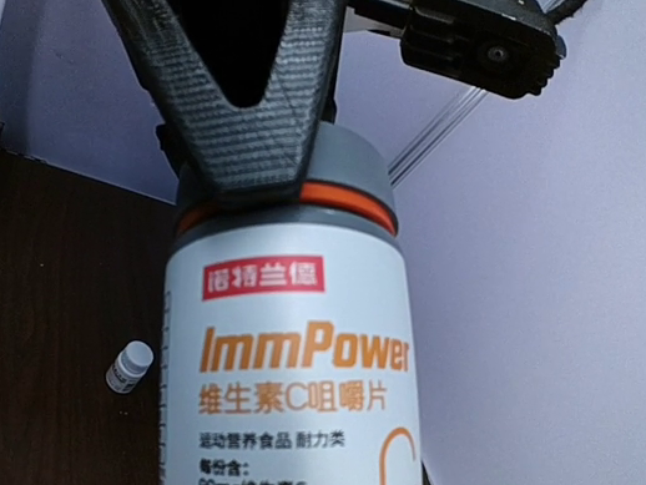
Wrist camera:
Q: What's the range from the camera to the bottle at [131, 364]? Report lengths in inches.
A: 15.1 in.
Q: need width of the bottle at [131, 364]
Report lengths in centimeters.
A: 2.9 cm.
